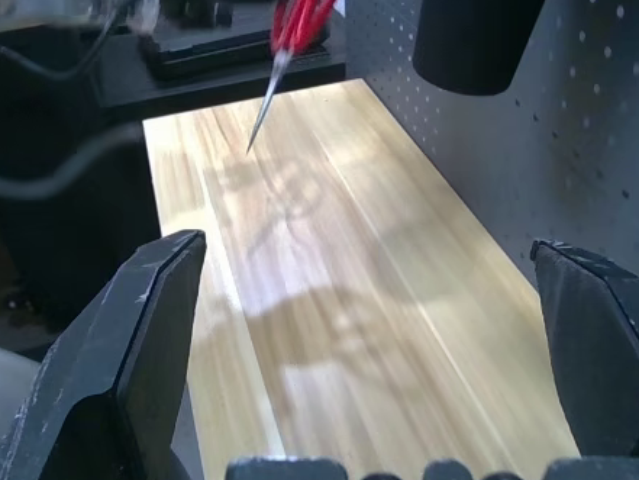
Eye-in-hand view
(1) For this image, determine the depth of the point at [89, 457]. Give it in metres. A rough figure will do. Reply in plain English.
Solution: The distance between the lens and the point at [89, 457] is 0.08m.
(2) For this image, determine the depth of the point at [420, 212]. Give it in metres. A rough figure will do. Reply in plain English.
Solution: The distance between the lens and the point at [420, 212] is 0.56m.
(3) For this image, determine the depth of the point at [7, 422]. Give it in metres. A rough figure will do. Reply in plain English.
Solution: The distance between the lens and the point at [7, 422] is 0.39m.
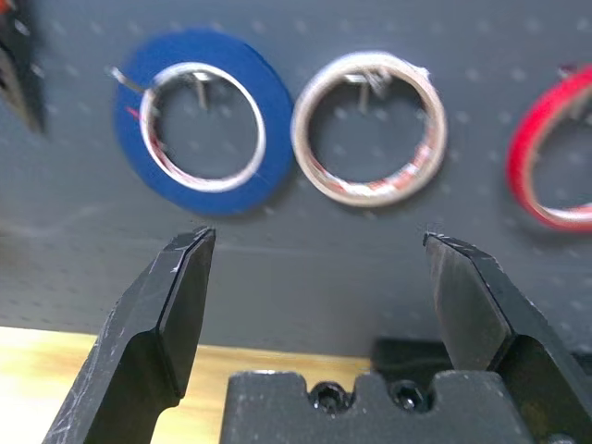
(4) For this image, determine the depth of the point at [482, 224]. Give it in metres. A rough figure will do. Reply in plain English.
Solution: The distance between the lens and the point at [482, 224] is 0.26m.
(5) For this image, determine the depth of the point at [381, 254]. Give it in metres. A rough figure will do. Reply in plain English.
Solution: The distance between the lens and the point at [381, 254] is 0.28m.
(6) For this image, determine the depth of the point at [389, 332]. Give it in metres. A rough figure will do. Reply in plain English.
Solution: The distance between the lens and the point at [389, 332] is 0.32m.
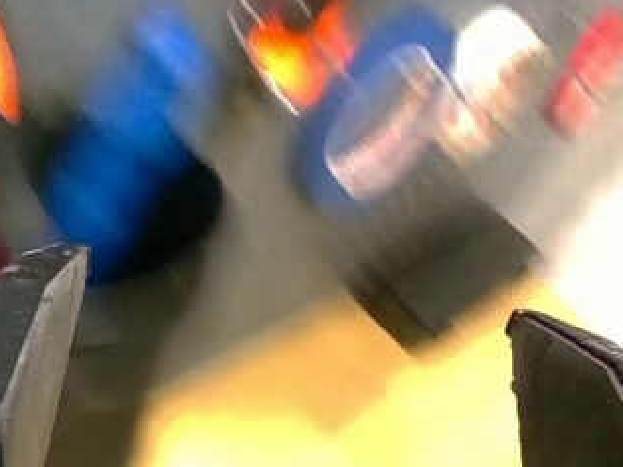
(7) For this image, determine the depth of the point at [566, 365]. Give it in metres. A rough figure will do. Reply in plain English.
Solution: The distance between the lens and the point at [566, 365] is 0.11m.
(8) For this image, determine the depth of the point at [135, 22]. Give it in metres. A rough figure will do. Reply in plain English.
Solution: The distance between the lens and the point at [135, 22] is 0.27m.
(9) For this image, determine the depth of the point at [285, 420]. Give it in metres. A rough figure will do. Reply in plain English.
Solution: The distance between the lens and the point at [285, 420] is 0.52m.
